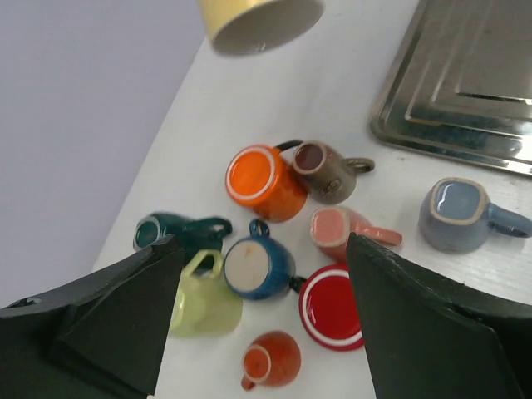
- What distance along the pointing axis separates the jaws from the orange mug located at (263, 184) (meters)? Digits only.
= 0.185
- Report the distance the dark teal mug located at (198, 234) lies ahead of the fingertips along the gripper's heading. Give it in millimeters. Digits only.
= 172
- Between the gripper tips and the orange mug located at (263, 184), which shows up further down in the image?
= the gripper tips
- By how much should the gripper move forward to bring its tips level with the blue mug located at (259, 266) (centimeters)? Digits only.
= 10.7
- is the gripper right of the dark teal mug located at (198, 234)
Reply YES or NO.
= YES
